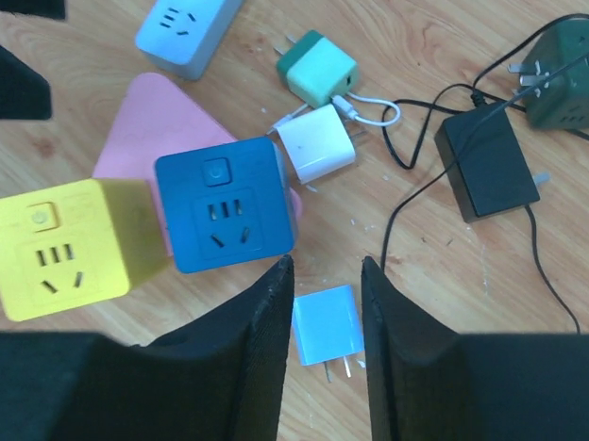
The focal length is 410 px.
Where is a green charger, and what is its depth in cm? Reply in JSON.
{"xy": [318, 69], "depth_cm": 28.0}
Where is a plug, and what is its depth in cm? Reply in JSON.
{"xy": [71, 236], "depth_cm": 19.1}
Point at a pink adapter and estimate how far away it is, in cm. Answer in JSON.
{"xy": [162, 127], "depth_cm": 25.5}
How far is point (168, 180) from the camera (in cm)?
19.7
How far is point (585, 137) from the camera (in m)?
0.305
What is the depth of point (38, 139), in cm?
29.6
